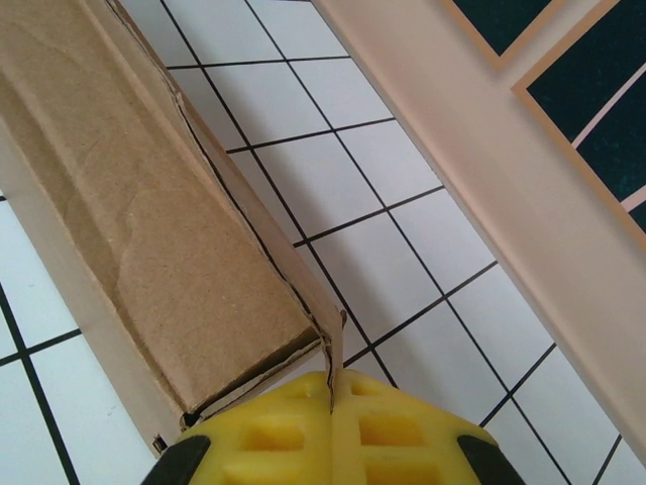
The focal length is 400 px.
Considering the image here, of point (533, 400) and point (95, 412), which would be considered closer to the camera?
point (95, 412)

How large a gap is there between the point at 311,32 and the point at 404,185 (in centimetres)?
22.5

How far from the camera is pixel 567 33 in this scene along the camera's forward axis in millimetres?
350

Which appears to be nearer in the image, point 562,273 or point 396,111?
point 562,273

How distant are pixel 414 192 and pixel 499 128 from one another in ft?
0.370

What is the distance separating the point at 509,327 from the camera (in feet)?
1.263

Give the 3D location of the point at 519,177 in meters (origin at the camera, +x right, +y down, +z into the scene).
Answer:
(0.208, -0.073, 0.419)

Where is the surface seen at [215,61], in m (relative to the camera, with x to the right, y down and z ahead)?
(-0.104, -0.181, 0.386)

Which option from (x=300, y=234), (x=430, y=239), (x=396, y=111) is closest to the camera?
(x=300, y=234)

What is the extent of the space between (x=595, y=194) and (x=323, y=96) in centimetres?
28.5

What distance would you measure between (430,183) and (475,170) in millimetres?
60

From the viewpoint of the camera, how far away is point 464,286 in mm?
385

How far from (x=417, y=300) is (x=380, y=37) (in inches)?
13.28

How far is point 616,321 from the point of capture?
0.390 m

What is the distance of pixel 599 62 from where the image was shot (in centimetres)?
34.0

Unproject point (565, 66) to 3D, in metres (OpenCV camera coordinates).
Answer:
(0.221, -0.164, 0.358)

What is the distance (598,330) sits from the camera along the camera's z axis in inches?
15.95

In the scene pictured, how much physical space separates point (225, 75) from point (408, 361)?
31.0 cm

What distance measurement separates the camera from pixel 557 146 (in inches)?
15.06

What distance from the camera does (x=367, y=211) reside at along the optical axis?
378mm

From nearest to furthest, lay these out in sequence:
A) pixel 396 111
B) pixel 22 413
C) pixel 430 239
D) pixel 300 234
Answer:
pixel 22 413
pixel 300 234
pixel 430 239
pixel 396 111

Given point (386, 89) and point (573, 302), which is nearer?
point (573, 302)

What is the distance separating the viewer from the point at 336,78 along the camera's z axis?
455mm
